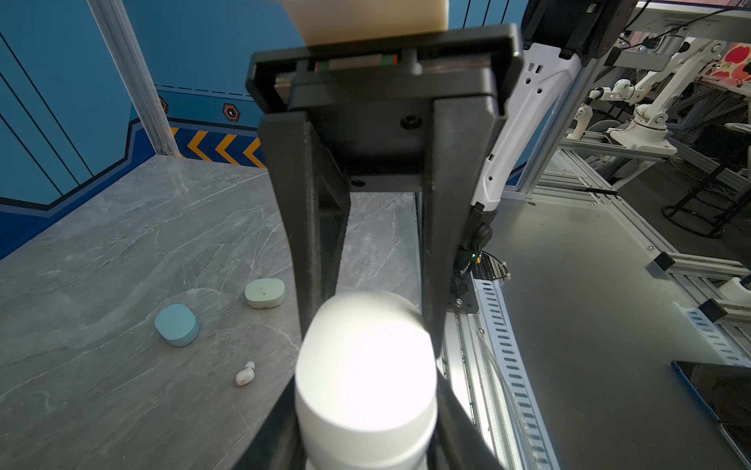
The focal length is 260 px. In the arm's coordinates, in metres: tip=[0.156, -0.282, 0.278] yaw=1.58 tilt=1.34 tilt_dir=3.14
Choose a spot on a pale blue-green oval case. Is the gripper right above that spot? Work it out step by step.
Pale blue-green oval case: pixel (176, 322)
Going straight down, the gripper lands: below the picture
Offset right in the picture ~ -0.247 m
Offset up in the picture ~ 0.160 m
Picture right, in the arm's axes = (cos(yaw), sin(yaw)) = (cos(1.58), sin(1.58)) = (-0.009, 1.000)
Picture up, in the arm's axes = (-sin(yaw), cos(yaw)) = (-1.000, -0.009)
Move = offset right * picture right + offset up * picture up = -0.247 * (-0.009, 1.000) + 0.160 * (-1.000, -0.009) = (-0.158, -0.248) m
New position = tip + move = (0.156, -0.282) + (-0.158, -0.248) = (-0.002, -0.530) m
Distance to move = sqrt((-0.158)**2 + (-0.248)**2) = 0.294 m
Lined up (within 0.02 m)? 0.294 >= 0.02, so no
